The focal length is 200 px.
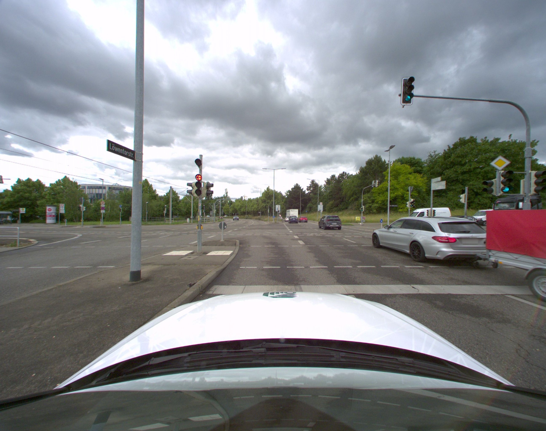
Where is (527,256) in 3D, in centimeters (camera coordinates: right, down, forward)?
(485, 81, 396)

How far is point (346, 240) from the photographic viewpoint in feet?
39.9

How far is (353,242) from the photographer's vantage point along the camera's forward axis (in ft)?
37.2

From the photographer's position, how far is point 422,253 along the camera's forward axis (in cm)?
648

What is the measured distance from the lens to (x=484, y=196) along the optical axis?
4052 centimetres

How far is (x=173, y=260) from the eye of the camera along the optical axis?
6867mm

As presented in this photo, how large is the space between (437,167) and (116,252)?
6211 centimetres

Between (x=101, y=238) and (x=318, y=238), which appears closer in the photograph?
(x=318, y=238)

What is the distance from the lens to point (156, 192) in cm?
6427

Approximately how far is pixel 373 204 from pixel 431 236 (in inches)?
1825

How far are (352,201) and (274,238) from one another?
58829 mm

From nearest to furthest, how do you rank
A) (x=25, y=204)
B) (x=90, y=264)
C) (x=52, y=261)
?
(x=90, y=264) → (x=52, y=261) → (x=25, y=204)

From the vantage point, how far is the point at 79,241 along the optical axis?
1297cm

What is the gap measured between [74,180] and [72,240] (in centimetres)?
4639

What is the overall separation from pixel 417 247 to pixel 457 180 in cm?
5127

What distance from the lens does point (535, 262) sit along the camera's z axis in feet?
12.4

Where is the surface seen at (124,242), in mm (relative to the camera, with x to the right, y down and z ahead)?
(-8925, 1665, 11992)

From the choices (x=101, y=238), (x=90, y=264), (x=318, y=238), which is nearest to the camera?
(x=90, y=264)

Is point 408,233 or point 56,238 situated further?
point 56,238

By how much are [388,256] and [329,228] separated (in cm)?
1487

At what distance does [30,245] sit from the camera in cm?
1099

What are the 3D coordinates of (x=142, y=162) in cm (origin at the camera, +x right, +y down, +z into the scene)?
(-290, -110, 441)

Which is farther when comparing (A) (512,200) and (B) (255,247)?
(A) (512,200)
